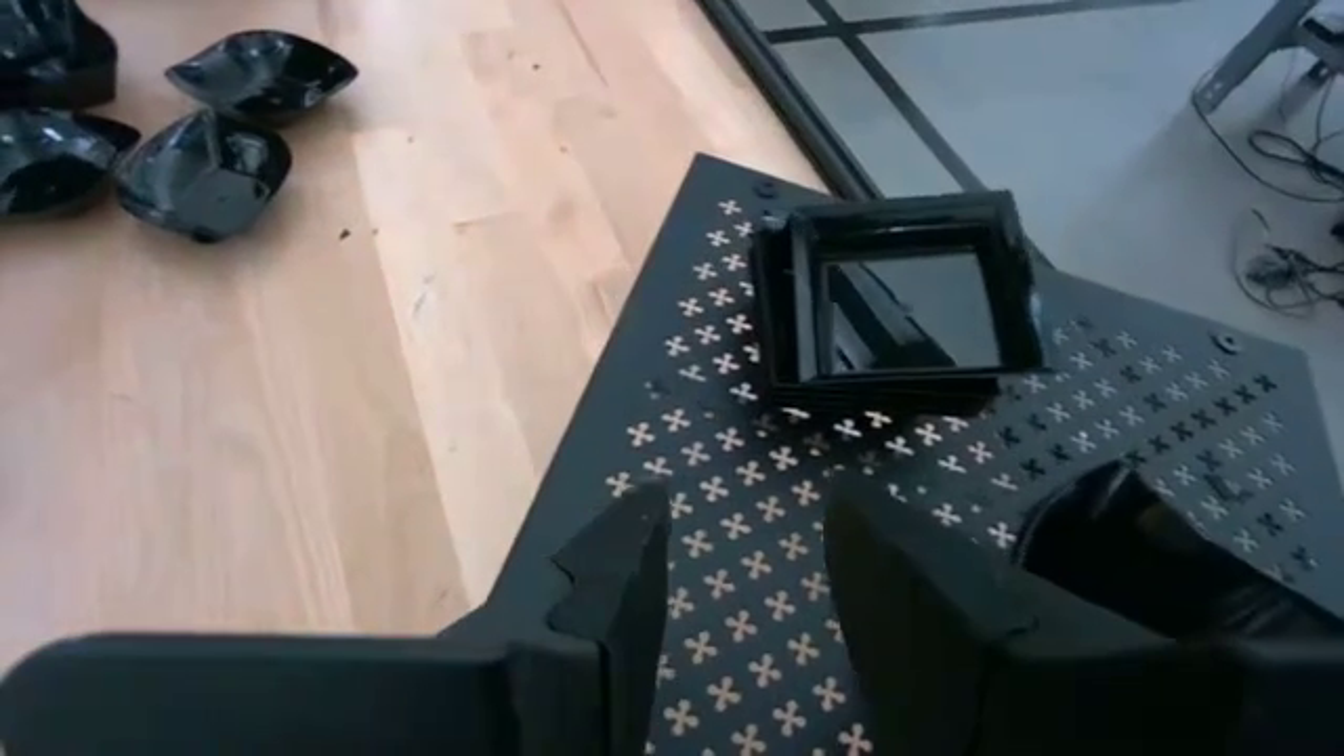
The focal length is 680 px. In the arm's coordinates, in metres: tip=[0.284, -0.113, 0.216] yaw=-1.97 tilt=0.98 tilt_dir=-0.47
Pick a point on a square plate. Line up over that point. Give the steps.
Square plate: pixel (904, 305)
Spot straight below the gripper: (688, 621)
Error right in the image: about 0.056 m
Error up in the image: about 0.078 m
Image right, in the arm's axes = (cos(yaw), sin(yaw)) = (cos(-1.97), sin(-1.97)) = (-0.389, -0.921)
Image up, in the arm's axes = (-sin(yaw), cos(yaw)) = (0.921, -0.389)
Move = error right * image right + error up * image up = 0.056 * (-0.389, -0.921) + 0.078 * (0.921, -0.389) = (0.050, -0.082) m
New position = tip + move = (0.284, -0.113) + (0.050, -0.082) = (0.334, -0.195) m
Distance to move = sqrt(0.050^2 + (-0.082)^2) = 0.096 m
Already lined up (within 0.02 m)? 0.096 >= 0.02, so no
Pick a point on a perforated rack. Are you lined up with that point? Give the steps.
Perforated rack: pixel (715, 528)
Spot straight below the gripper: (688, 621)
Error right in the image: about 0.006 m
Error up in the image: about 0.023 m
Image right, in the arm's axes = (cos(yaw), sin(yaw)) = (cos(-1.97), sin(-1.97)) = (-0.389, -0.921)
Image up, in the arm's axes = (-sin(yaw), cos(yaw)) = (0.921, -0.389)
Move = error right * image right + error up * image up = 0.006 * (-0.389, -0.921) + 0.023 * (0.921, -0.389) = (0.019, -0.014) m
New position = tip + move = (0.284, -0.113) + (0.019, -0.014) = (0.303, -0.127) m
Distance to move = sqrt(0.019^2 + (-0.014)^2) = 0.024 m
Lined up (within 0.02 m)? 0.024 >= 0.02, so no
